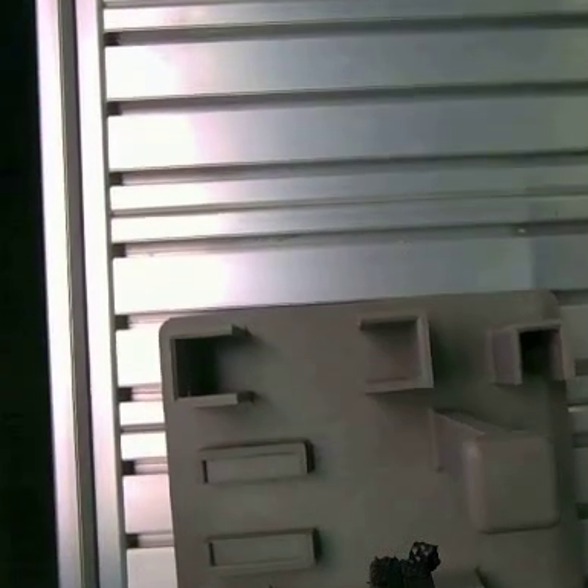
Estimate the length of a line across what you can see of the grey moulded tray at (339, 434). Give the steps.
Actual size ~ 21.6 cm
Opposite edges: (169, 482), (570, 461)
Size in pixels = sqrt((570 - 169)**2 + (482 - 461)**2) = 402 px
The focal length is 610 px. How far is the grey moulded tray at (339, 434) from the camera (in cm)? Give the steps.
Distance = focal length * actual size / size in pixels = 610 * 21.6 / 402 = 32.8 cm
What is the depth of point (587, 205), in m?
0.339
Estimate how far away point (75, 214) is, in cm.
33.4
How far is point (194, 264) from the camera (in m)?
0.333
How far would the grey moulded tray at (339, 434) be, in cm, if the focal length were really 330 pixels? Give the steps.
Distance = focal length * actual size / size in pixels = 330 * 21.6 / 402 = 17.7 cm
